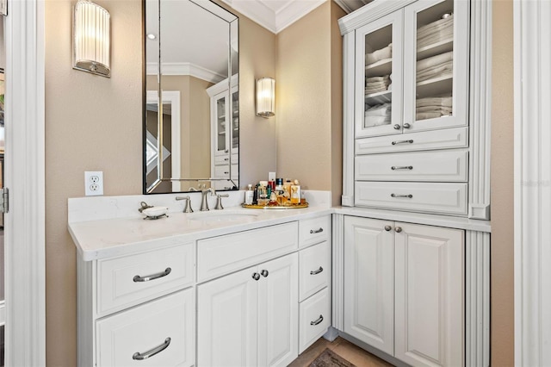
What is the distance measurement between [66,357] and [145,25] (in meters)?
1.72

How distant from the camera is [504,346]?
0.98m

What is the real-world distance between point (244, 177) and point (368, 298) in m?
1.16

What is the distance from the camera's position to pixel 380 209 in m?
1.68

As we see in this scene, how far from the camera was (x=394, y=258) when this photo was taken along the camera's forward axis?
1.48 metres

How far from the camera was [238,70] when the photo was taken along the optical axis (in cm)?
192

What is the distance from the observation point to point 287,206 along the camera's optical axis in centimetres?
177

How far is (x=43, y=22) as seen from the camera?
1124mm

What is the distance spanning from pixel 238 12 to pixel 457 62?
1.50 m

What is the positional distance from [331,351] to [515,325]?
1.10 metres

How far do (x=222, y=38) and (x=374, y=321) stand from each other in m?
2.12

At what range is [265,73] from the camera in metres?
2.14

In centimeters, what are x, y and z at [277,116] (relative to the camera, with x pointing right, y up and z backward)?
(2, 57, -221)

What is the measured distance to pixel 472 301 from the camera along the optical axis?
1.21 meters

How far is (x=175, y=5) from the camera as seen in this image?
1.59 meters

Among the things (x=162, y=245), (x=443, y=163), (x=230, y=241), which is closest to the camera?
(x=162, y=245)

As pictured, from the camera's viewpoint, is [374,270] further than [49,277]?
Yes

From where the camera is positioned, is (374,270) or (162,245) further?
(374,270)

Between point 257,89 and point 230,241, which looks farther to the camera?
point 257,89

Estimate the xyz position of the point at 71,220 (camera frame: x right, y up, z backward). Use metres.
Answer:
(-0.95, -0.17, -1.21)

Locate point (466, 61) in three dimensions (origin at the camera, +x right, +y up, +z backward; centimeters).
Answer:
(100, 64, -136)

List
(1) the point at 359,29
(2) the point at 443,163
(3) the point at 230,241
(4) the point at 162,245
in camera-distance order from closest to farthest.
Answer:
1. (4) the point at 162,245
2. (3) the point at 230,241
3. (2) the point at 443,163
4. (1) the point at 359,29

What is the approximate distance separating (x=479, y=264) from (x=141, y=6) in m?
2.16
